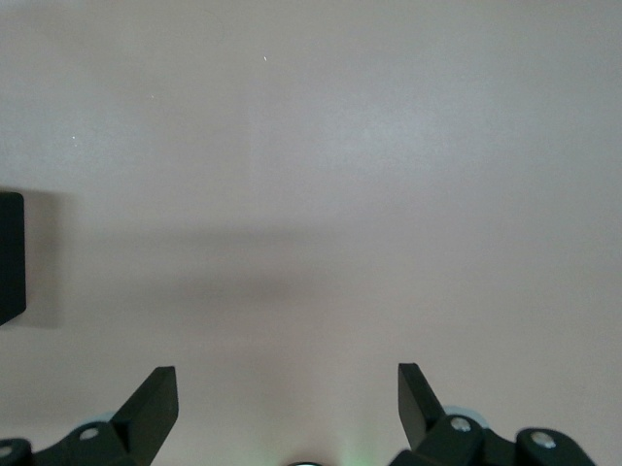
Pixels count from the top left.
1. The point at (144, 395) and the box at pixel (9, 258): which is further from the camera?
the box at pixel (9, 258)
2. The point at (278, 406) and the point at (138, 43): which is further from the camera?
the point at (278, 406)
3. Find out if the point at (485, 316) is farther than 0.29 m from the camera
yes
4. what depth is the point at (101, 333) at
around 0.689 m
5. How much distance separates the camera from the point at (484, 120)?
around 0.604 m
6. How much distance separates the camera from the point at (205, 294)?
around 0.669 m
